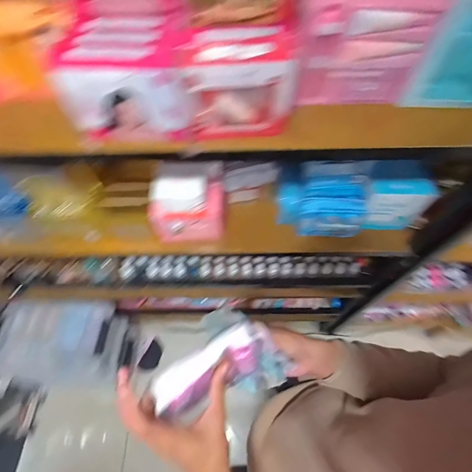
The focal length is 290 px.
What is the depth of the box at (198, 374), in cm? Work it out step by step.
Edges: (153, 406), (258, 339)
True span ≈ 14.3 cm
Span in the image = sqrt((258 - 153)^2 + (406 - 339)^2) = 125 px
Depth = focal length * true span / span in the image = 290 * 14.3 / 125 = 33.2 cm
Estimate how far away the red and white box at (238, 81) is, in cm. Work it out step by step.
Edges: (180, 71), (297, 71)
True span ≈ 15.2 cm
Span in the image = 297 - 180 = 117 px
Depth = focal length * true span / span in the image = 290 * 15.2 / 117 = 37.7 cm
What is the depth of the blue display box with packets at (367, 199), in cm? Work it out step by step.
Edges: (275, 198), (439, 195)
True span ≈ 37.4 cm
Span in the image = sqrt((439 - 275)^2 + (198 - 195)^2) = 164 px
Depth = focal length * true span / span in the image = 290 * 37.4 / 164 = 66.1 cm
